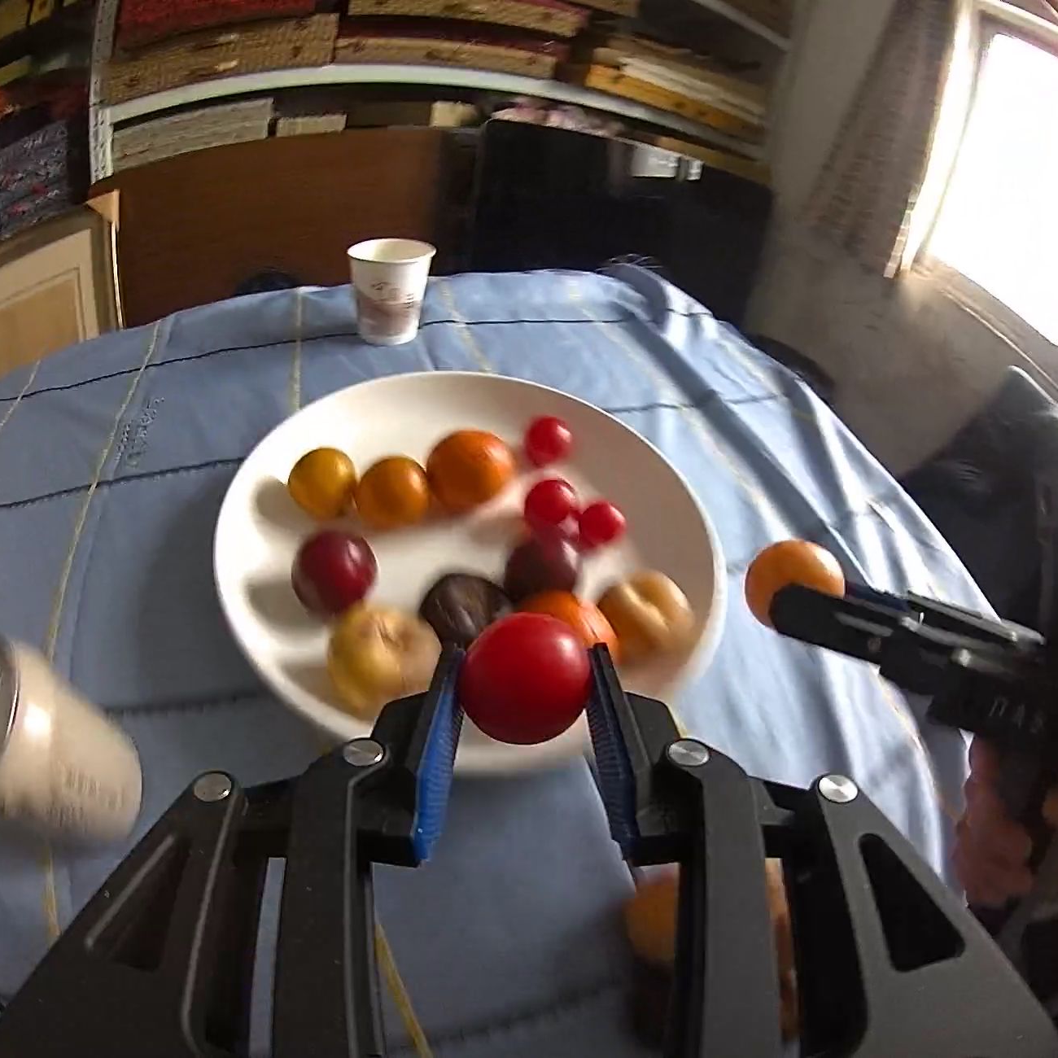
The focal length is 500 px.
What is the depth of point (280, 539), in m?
0.238
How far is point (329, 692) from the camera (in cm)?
17.6
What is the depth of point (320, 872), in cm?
5.0
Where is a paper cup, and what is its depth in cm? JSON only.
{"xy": [391, 291], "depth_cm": 37.1}
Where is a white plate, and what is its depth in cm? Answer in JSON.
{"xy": [654, 463], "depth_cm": 30.4}
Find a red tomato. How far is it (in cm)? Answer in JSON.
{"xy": [525, 688], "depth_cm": 10.4}
